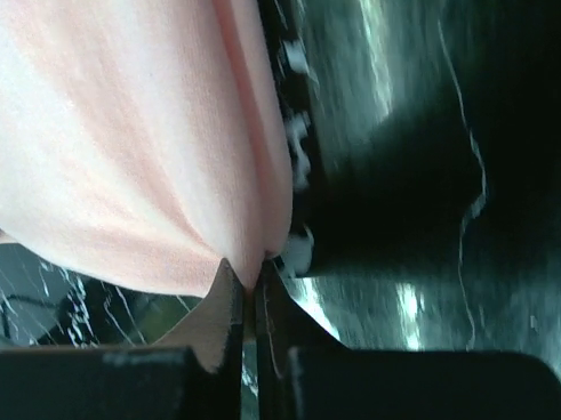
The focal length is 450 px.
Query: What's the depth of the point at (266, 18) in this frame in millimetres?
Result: 104
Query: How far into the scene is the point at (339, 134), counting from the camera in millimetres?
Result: 110
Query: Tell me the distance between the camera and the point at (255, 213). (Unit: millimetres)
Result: 120
